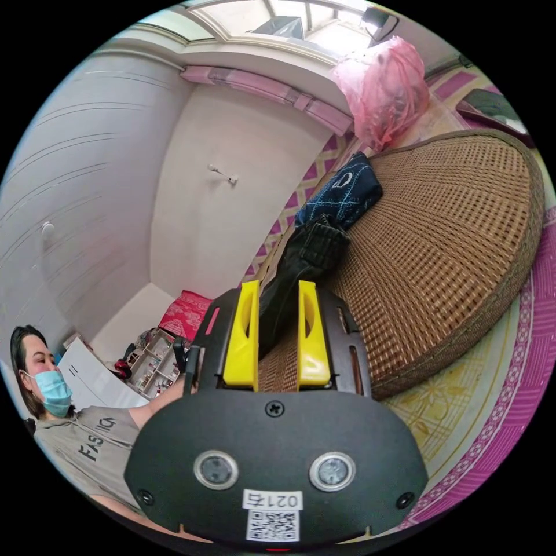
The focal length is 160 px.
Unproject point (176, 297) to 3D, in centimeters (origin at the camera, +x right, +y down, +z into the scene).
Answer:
(-276.1, 37.6, 385.9)

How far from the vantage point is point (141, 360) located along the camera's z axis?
249.2cm

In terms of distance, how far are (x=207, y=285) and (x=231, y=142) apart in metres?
2.772

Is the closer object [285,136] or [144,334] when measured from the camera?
[285,136]

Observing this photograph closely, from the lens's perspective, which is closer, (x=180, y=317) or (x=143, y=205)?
(x=143, y=205)

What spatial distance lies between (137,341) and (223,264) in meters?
2.584

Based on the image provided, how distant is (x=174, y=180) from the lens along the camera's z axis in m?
2.202

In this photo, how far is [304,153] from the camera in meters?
1.789

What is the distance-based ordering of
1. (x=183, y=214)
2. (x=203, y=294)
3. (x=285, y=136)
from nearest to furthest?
(x=285, y=136), (x=183, y=214), (x=203, y=294)

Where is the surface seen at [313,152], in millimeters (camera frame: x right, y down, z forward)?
(428, -1742, 1757)

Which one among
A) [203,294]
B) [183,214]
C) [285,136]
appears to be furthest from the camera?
[203,294]

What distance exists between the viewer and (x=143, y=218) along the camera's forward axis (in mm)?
2488

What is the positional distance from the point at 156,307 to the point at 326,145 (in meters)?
4.847

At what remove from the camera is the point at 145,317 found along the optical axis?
319.6 cm

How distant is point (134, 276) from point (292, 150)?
421.4cm

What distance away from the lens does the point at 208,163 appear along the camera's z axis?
2.000 metres

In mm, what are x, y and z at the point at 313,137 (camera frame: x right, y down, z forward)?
(435, -1932, 1652)

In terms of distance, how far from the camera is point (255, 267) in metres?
2.910

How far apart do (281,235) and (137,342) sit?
3667 millimetres

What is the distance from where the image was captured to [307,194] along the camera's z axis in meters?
2.061

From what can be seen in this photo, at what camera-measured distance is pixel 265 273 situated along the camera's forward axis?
166.3 centimetres

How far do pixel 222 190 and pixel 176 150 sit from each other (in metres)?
1.209

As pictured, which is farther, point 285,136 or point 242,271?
point 242,271
